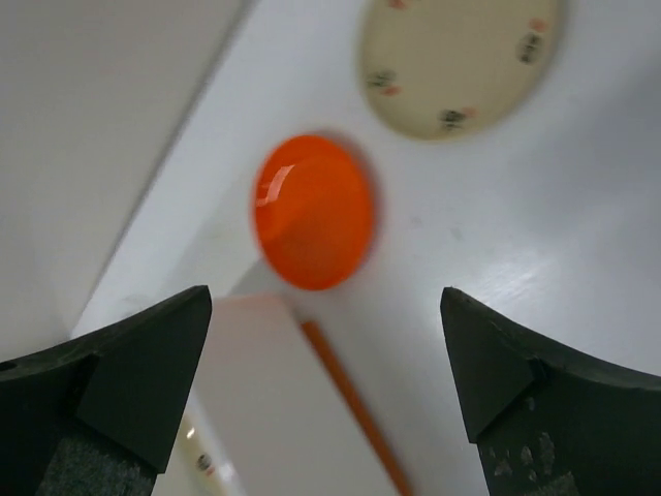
in this photo, which way does the orange plate @ (313, 196) have to slide to end up at the cream plate @ (448, 66): right or left?
right
Is it true that advancing the gripper 120mm would make its fingertips overshoot the cream plate @ (448, 66)? Return a boolean.
false
Image question: is the orange plate @ (313, 196) up or down from the cream plate @ (448, 66)?
down
